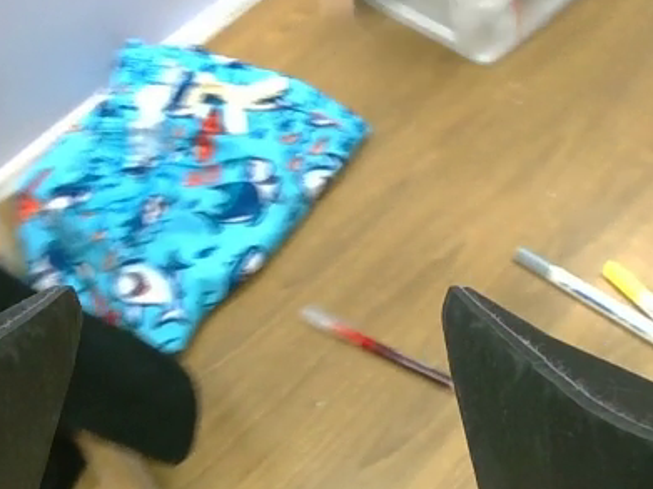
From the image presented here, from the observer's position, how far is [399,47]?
0.659 meters

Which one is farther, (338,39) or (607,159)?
(338,39)

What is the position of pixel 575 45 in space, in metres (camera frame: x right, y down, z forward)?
(0.232, -0.186, 0.617)

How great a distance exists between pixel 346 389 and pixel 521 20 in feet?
1.248

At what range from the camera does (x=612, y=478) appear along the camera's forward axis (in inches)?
3.04

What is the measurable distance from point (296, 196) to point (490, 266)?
0.551 feet

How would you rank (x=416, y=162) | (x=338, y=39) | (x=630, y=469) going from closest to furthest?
(x=630, y=469)
(x=416, y=162)
(x=338, y=39)

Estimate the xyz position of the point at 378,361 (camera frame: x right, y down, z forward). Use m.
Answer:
(0.039, 0.088, 0.504)

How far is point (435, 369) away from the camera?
1.602ft

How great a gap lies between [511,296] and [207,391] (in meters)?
0.248

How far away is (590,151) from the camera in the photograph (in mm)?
558

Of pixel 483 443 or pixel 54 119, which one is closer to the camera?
pixel 483 443

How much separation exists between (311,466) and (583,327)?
0.221 metres

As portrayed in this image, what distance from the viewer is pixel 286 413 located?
49.8 cm

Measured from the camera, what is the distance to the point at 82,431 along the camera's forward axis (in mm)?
318

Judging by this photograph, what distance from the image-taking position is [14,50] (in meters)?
0.629

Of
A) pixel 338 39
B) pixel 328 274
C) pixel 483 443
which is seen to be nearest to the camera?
pixel 483 443

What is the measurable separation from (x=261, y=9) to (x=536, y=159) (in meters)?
0.360

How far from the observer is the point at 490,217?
54.6 centimetres

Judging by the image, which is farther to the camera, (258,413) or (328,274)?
(328,274)

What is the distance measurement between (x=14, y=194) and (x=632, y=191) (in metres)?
0.588

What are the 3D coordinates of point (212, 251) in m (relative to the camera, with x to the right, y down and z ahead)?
(-0.095, 0.005, 0.542)

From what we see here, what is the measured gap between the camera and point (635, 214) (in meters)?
0.523
